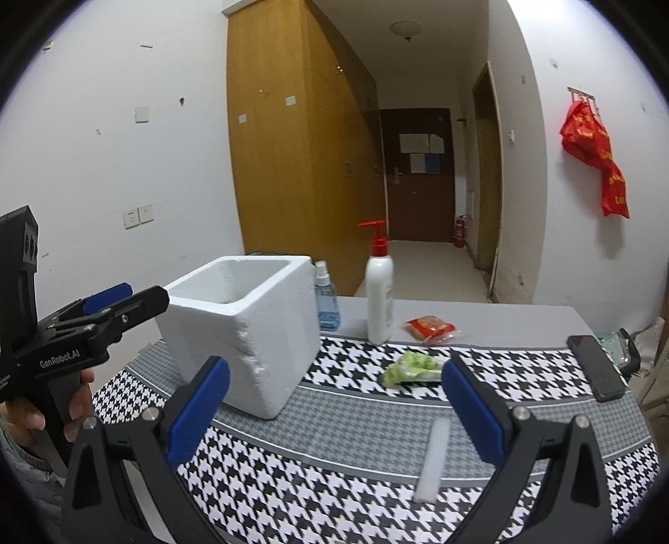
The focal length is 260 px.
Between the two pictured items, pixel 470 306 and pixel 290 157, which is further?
pixel 290 157

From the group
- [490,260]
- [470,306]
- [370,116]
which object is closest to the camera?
[470,306]

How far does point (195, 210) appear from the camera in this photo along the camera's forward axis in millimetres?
1287

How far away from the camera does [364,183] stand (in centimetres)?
248.9

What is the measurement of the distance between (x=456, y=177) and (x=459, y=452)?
382.2cm

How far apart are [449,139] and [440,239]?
5.108ft

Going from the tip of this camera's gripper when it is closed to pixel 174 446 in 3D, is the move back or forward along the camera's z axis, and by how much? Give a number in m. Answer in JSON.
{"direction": "back", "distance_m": 0.073}

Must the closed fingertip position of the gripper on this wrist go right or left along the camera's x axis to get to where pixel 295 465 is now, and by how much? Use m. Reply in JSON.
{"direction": "left", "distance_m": 0.044}

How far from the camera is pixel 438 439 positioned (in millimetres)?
231

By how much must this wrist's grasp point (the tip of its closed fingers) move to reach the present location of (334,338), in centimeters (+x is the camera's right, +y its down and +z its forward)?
(-0.2, 6.0, 32.5)

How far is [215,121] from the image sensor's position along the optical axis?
1277 mm

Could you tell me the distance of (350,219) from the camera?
2104 millimetres

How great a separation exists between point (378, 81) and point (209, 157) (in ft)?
10.370

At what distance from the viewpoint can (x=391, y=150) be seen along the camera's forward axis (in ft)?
11.073

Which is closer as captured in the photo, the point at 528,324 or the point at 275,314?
the point at 275,314

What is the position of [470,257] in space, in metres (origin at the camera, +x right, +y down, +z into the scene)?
(1.761, -0.359, 3.002)

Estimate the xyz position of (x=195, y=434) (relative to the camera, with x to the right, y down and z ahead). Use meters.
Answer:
(-0.050, 0.053, 0.069)

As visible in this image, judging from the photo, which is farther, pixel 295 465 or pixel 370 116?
pixel 370 116

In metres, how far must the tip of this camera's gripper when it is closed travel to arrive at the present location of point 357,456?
0.188

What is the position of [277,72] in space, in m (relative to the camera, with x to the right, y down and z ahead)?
(-0.351, -1.300, 1.142)

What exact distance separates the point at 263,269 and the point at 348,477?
31.4 cm

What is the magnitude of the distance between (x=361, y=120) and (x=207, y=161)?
1.750 m

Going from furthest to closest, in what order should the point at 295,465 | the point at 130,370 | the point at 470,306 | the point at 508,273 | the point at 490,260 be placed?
the point at 490,260 > the point at 508,273 > the point at 470,306 > the point at 130,370 > the point at 295,465

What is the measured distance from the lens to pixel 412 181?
3468mm

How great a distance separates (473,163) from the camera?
251.9 cm

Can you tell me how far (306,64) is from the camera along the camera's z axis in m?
1.117

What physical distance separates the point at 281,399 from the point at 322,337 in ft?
0.559
